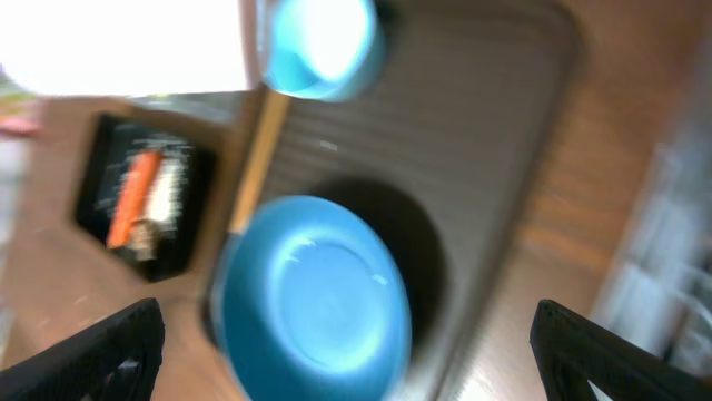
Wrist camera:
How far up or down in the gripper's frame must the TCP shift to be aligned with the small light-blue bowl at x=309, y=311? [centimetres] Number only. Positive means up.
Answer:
-18.2
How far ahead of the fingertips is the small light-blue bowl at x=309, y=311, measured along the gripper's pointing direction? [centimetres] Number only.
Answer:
21.1
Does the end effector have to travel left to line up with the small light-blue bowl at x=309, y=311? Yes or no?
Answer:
yes
